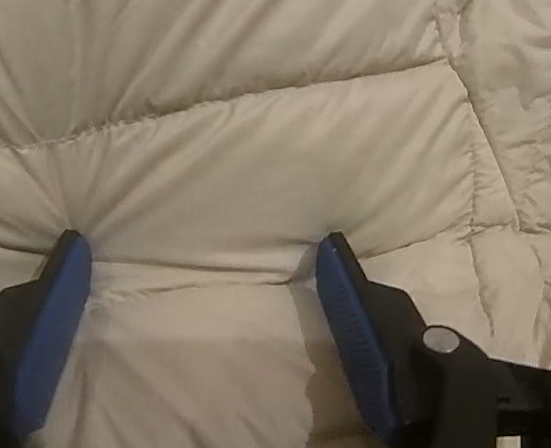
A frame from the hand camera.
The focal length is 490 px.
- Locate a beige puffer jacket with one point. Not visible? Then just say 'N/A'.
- <177, 51>
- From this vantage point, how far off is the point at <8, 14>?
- 7.7 centimetres
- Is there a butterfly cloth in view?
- no
